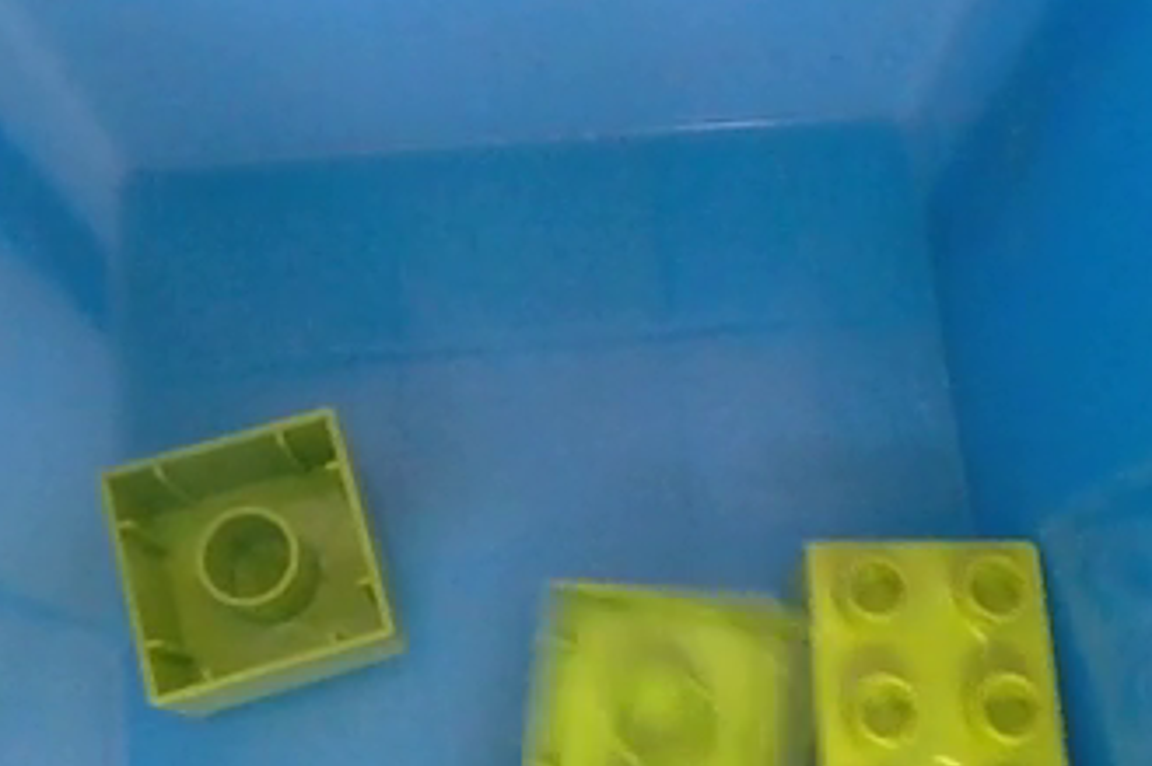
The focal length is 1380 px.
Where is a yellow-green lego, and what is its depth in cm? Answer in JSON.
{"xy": [246, 540], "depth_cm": 18.2}
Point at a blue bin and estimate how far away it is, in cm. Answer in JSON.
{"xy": [768, 103], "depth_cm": 21.0}
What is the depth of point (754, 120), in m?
0.214
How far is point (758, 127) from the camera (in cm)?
21.6
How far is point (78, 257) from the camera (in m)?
0.193
